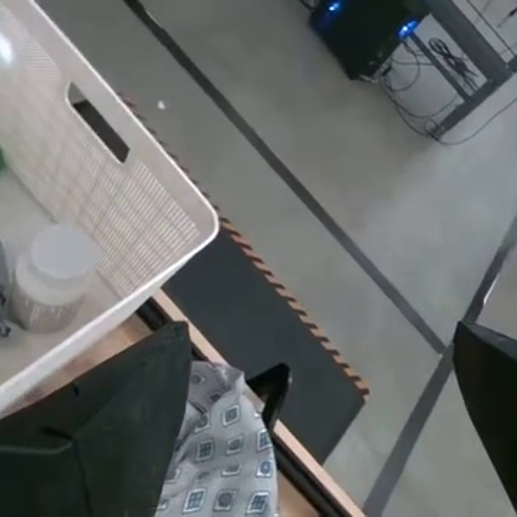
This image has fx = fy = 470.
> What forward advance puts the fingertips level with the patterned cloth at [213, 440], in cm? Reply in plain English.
The approach depth from the fingertips to the patterned cloth at [213, 440] is about 25 cm.
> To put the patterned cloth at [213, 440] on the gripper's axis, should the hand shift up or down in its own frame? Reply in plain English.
In the gripper's own frame, pointing straight at the patterned cloth at [213, 440] requires the gripper to move down.
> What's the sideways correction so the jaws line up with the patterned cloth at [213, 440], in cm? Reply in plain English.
The side-to-side move that centers the gripper on the patterned cloth at [213, 440] is 8 cm left.
